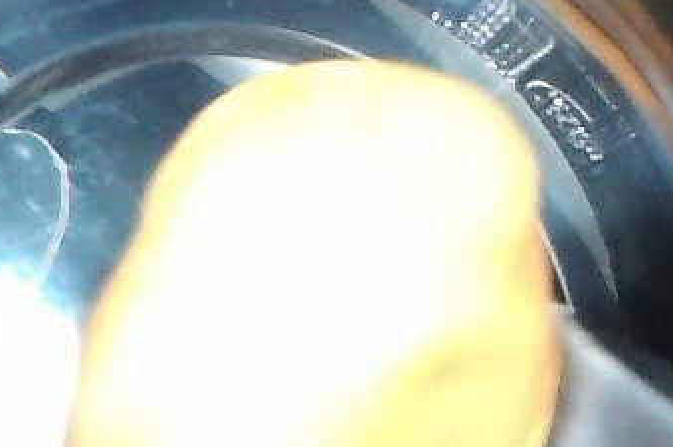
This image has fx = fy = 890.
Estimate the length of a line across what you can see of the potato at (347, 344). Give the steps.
True size: about 6.1 cm
Opposite edges: (84, 344), (563, 344)
Apparent size = 563 - 84 = 479 px
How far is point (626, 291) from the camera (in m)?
0.16
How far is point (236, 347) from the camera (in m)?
0.10
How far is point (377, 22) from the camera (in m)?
0.16
